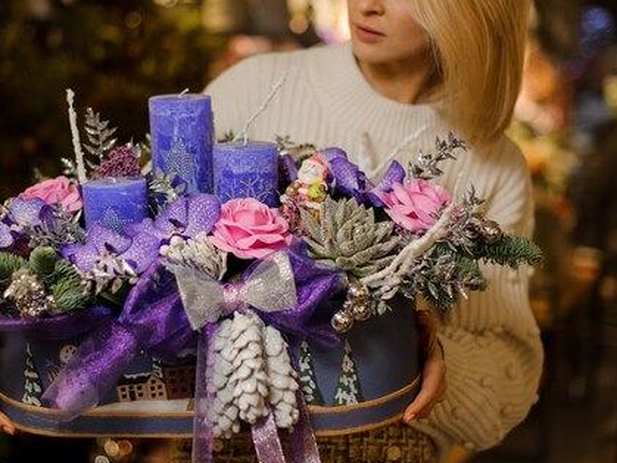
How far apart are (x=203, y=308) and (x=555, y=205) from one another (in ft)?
10.8

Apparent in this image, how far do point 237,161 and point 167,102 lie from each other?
0.12m

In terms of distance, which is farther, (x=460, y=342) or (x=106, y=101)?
(x=106, y=101)

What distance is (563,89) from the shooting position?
7153 millimetres

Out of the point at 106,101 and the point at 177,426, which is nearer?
the point at 177,426

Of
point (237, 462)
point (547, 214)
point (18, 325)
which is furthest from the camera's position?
point (547, 214)

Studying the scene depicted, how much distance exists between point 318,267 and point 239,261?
0.38 ft

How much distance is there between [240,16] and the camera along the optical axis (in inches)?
171

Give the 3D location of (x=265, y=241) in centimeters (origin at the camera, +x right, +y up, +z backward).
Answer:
(-5, -1, -128)

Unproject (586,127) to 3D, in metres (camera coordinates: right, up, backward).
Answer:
(1.95, 0.73, -7.96)

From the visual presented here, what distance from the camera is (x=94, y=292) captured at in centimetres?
125

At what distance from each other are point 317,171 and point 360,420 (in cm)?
31

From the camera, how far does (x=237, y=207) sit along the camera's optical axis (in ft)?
4.27

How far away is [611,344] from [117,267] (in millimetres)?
4908

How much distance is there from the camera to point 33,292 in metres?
1.21

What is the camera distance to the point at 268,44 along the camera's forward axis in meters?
4.45

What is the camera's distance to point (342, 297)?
52.1 inches

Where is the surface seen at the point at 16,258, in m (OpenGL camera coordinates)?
(-0.33, -0.03, -1.25)

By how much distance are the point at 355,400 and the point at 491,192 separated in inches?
24.0

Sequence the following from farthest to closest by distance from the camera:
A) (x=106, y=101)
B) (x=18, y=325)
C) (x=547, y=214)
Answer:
(x=547, y=214)
(x=106, y=101)
(x=18, y=325)

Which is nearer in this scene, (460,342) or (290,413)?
(290,413)

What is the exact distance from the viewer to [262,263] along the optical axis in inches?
50.1

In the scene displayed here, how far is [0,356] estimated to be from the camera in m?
1.35
